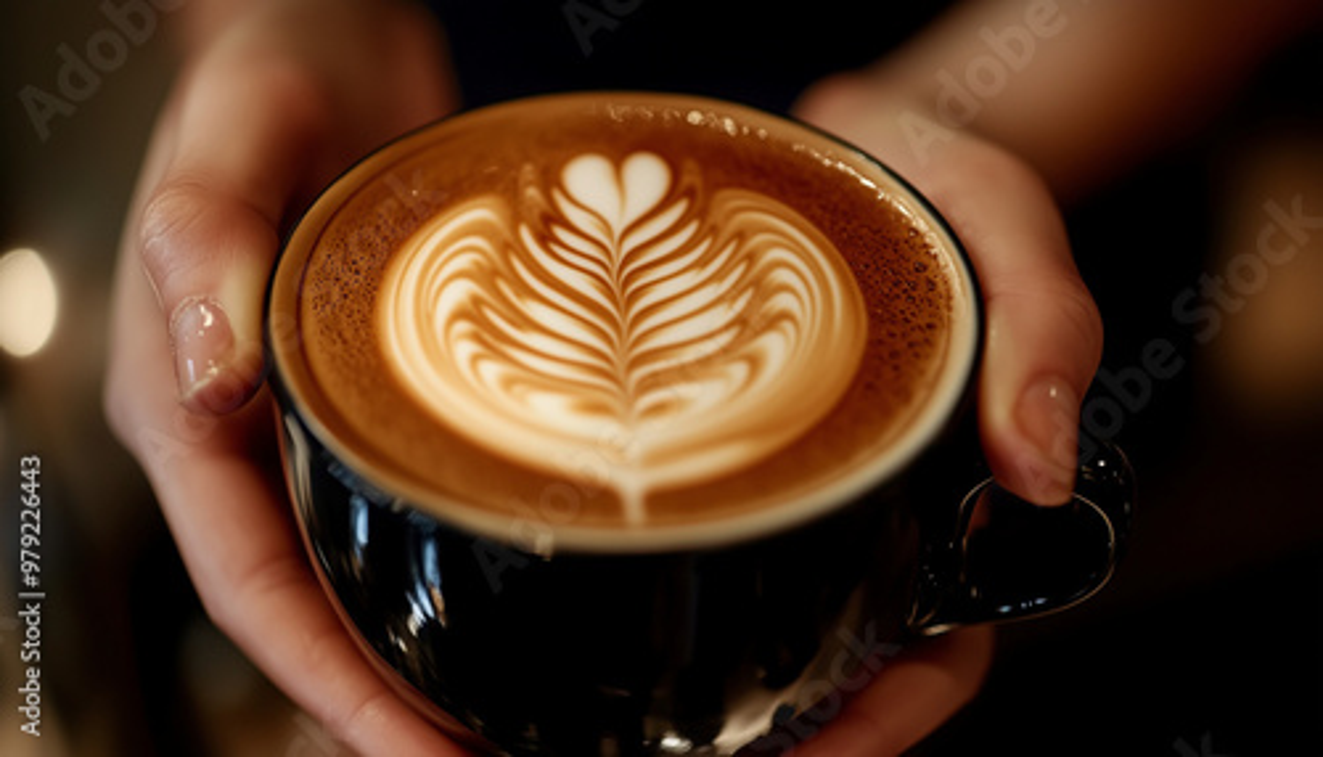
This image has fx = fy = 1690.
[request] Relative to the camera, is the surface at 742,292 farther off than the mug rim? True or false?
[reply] True.
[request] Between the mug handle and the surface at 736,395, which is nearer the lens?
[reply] The surface at 736,395.
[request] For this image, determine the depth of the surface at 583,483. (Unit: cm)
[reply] 22.4 cm.
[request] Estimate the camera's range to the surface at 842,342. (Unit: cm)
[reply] 24.7 cm.
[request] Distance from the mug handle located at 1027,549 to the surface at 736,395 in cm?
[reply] 6.6 cm.
